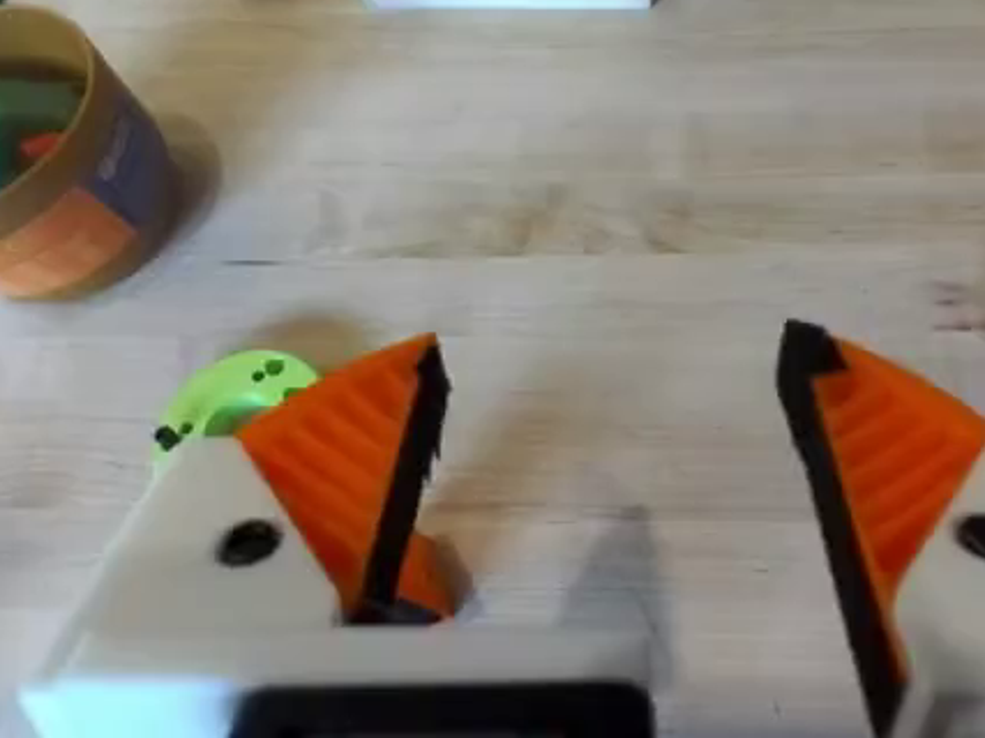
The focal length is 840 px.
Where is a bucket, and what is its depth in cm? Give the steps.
Position in the image: (68, 227)
Edge pixels: (10, 8), (10, 296)
Span in the image = 296 − 8 = 288 px
True span ≈ 15.5 cm
Depth = focal length × true span / span in the image = 840 × 15.5 / 288 = 45.2 cm
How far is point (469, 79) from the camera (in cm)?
51.9
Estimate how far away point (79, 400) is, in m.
0.446
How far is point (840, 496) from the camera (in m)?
0.132
